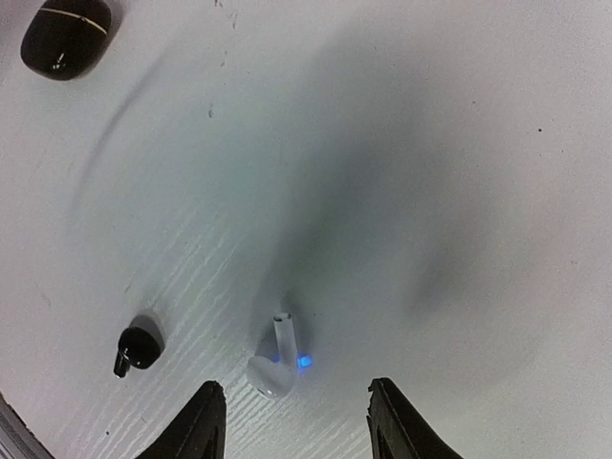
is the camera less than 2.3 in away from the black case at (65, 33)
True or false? false
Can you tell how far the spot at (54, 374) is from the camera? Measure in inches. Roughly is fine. approx. 5 in
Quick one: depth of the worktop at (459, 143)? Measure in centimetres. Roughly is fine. approx. 11 cm
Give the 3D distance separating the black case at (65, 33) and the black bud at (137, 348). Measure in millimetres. approx. 140 mm
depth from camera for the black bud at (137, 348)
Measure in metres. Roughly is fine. approx. 0.11 m
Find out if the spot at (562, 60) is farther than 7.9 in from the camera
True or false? false
